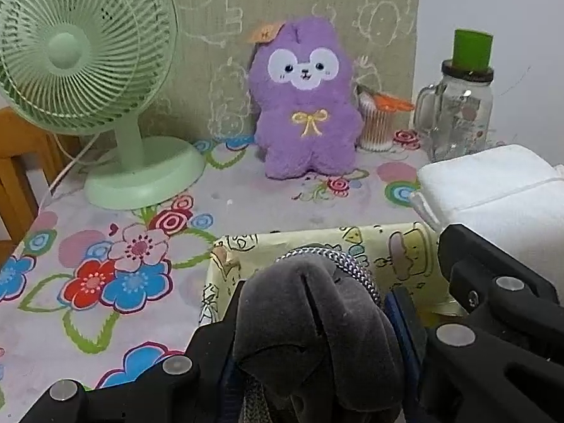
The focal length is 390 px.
Suppose a tracker confused the two and placed the purple plush toy at the green desk fan's location. In the image, is its error toward the right or left? Left
Would you need to subtract from the green desk fan's x-coordinate to reach the centre's x? No
If depth keying removed only the more distant of the purple plush toy and the green desk fan, would the green desk fan stay in the picture? Yes
Suppose a cable pulls the purple plush toy and the green desk fan toward the lens at the same speed. Does the green desk fan arrive first? Yes
